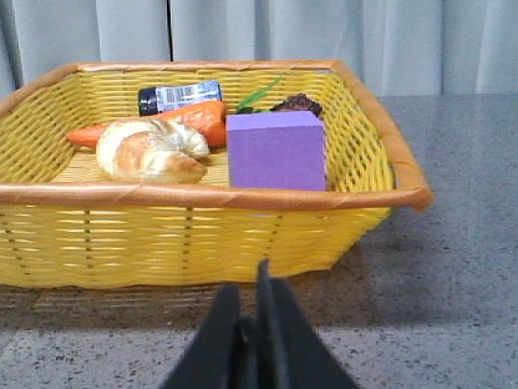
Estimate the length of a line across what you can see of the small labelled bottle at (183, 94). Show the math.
Real size ≈ 7.8 cm
Opposite edges: (138, 103), (220, 87)
Size in the image = √((220 − 138)² + (103 − 87)²) = 84 px
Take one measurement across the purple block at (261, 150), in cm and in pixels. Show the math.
Real size ≈ 5.9 cm
Opposite edges: (228, 150), (324, 150)
Size in the image = 324 − 228 = 96 px
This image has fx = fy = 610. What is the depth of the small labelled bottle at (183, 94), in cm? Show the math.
Distance = focal length × real size / size in the image = 610 × 7.8 / 84 = 56.6 cm
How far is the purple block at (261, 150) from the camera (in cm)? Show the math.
Distance = focal length × real size / size in the image = 610 × 5.9 / 96 = 37.5 cm
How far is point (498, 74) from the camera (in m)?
0.764
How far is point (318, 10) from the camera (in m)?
0.747
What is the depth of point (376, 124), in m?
0.386
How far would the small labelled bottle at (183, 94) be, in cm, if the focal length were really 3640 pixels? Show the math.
Distance = focal length × real size / size in the image = 3640 × 7.8 / 84 = 338.0 cm
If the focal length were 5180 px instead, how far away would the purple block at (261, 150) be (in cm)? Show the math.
Distance = focal length × real size / size in the image = 5180 × 5.9 / 96 = 318.4 cm
